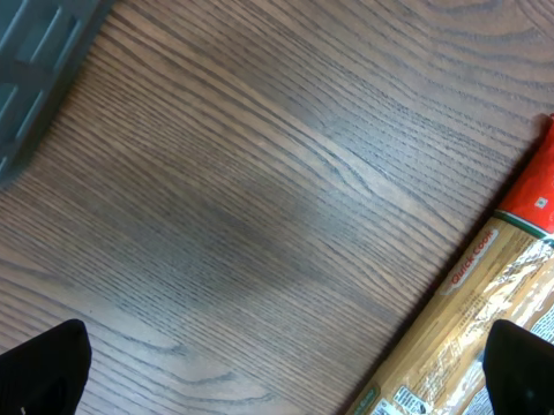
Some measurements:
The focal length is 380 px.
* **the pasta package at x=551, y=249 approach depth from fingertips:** 11 centimeters
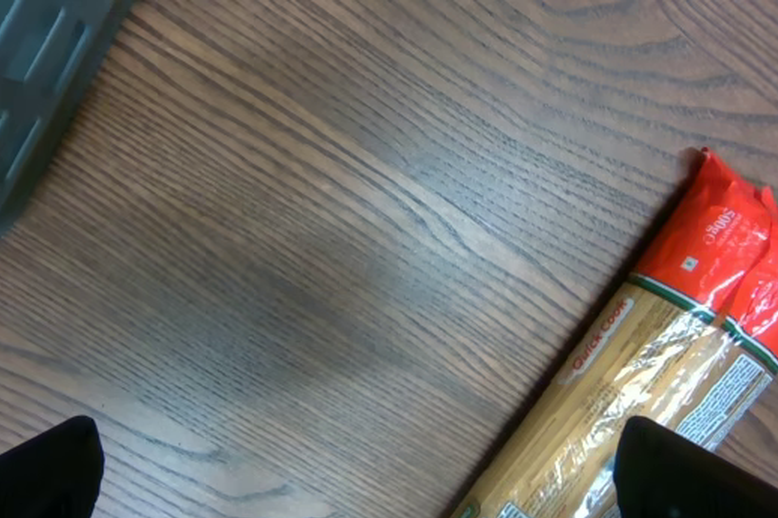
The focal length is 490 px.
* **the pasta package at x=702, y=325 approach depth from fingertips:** 11 centimeters
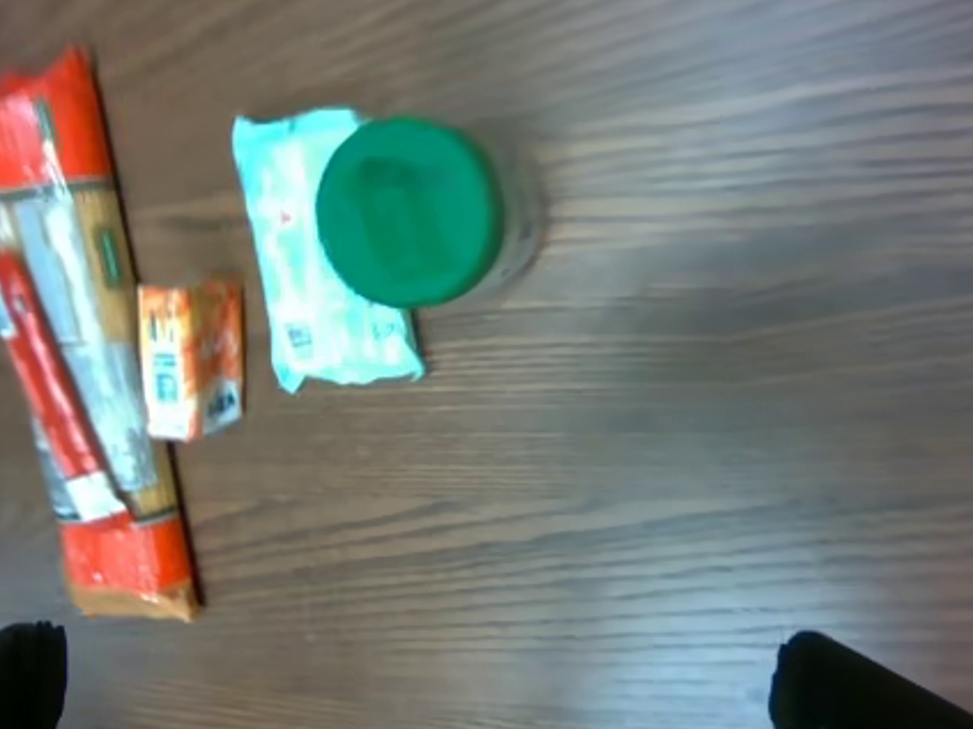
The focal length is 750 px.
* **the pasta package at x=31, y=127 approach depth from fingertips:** 32 centimeters
